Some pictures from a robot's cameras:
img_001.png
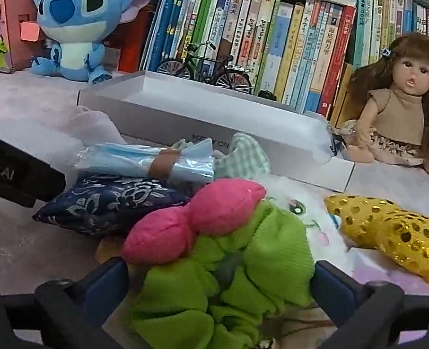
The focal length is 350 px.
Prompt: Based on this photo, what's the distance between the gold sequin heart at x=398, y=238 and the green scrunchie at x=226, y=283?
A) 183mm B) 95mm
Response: B

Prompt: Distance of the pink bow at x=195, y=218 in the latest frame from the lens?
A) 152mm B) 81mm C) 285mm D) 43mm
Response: A

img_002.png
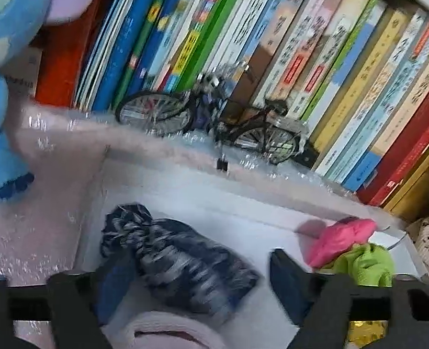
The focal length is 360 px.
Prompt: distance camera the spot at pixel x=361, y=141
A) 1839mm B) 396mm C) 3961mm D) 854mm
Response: B

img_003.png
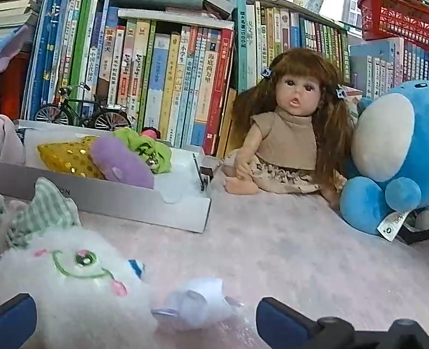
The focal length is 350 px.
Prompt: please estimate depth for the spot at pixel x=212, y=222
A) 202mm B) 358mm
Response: B

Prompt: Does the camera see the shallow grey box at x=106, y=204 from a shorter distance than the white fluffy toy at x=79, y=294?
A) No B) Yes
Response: A

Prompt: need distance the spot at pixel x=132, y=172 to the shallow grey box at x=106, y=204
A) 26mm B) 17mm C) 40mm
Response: C

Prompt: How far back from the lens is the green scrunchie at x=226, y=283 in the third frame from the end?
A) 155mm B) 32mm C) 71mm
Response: A

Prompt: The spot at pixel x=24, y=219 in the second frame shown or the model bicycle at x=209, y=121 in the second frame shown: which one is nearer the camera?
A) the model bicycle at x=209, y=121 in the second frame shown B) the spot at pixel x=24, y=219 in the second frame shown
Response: B

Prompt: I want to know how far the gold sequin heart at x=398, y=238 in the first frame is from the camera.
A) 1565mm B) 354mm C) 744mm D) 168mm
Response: D

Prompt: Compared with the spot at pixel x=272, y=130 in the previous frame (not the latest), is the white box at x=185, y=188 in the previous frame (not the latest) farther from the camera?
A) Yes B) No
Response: B

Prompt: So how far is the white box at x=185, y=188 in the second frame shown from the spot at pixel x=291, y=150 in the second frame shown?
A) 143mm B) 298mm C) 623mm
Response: A

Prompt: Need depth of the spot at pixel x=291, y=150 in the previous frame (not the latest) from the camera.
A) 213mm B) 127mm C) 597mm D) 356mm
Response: D

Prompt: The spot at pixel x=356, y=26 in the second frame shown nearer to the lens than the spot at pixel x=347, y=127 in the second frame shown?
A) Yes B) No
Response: A

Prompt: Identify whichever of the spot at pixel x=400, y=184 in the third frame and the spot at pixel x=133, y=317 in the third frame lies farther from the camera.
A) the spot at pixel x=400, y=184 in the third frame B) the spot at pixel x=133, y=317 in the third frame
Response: A

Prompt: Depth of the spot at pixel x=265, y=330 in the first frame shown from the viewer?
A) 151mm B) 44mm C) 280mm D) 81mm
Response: A

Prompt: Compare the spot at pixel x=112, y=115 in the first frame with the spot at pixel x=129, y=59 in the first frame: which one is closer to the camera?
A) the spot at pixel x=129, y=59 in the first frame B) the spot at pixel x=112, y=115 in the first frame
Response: B

